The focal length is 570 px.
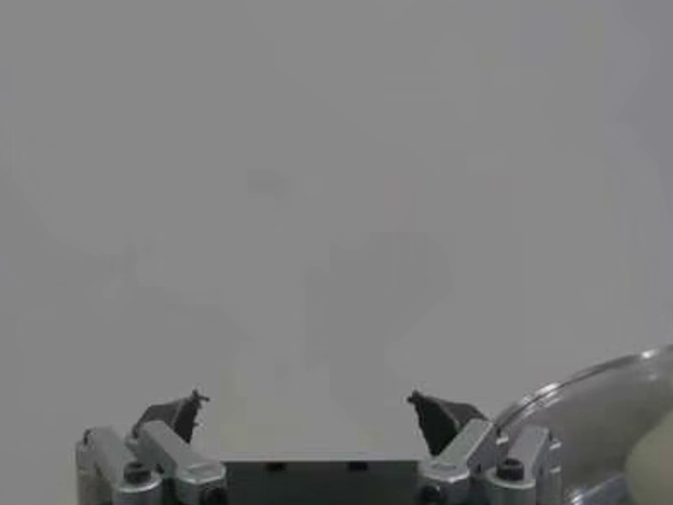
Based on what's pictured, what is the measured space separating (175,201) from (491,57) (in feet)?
1.062

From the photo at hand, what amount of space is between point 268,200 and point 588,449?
0.315 meters

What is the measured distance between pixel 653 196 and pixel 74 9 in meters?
0.568

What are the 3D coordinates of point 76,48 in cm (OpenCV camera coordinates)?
(-23.0, -18.0, 48.4)

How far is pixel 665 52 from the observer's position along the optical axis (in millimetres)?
586

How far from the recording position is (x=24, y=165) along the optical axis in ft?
1.555

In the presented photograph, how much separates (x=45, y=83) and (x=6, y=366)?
0.831 ft

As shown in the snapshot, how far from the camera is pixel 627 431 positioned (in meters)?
0.381

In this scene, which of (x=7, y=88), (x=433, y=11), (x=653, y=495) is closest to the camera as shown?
(x=653, y=495)

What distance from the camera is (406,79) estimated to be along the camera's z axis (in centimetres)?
53.8

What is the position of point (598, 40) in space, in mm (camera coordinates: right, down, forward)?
(247, -201, 573)

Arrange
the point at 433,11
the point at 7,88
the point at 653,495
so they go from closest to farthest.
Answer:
the point at 653,495, the point at 7,88, the point at 433,11

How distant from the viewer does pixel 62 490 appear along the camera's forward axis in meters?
0.478

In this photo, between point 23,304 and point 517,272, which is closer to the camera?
point 23,304

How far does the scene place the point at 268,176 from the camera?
0.514 metres

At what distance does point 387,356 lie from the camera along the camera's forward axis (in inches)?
20.92

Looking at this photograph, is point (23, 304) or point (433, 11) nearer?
point (23, 304)

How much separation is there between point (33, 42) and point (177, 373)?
320 mm

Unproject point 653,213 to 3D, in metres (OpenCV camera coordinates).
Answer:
(0.304, -0.036, 0.580)

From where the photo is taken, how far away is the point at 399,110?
1.760ft

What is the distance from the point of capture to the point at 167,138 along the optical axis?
498 mm

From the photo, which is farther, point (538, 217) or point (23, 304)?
point (538, 217)

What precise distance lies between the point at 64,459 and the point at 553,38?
60.0 cm
